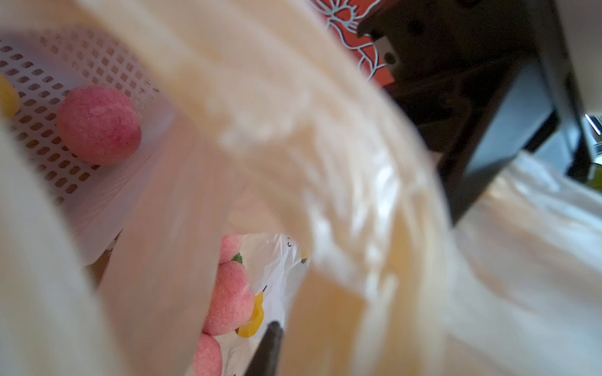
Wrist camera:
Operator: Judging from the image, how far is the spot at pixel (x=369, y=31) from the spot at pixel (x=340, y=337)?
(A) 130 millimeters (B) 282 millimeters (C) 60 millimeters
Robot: A
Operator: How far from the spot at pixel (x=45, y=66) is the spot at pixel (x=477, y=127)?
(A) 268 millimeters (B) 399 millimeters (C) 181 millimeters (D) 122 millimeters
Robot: B
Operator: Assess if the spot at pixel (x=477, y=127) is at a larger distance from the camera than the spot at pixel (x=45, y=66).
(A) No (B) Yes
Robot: A
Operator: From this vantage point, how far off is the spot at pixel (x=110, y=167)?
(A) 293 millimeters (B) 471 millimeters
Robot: A
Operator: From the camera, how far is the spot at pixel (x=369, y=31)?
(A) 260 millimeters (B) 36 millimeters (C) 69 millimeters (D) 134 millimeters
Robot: D
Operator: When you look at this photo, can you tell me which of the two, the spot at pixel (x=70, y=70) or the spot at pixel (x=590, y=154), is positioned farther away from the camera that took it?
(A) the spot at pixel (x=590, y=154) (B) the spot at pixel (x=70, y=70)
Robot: B
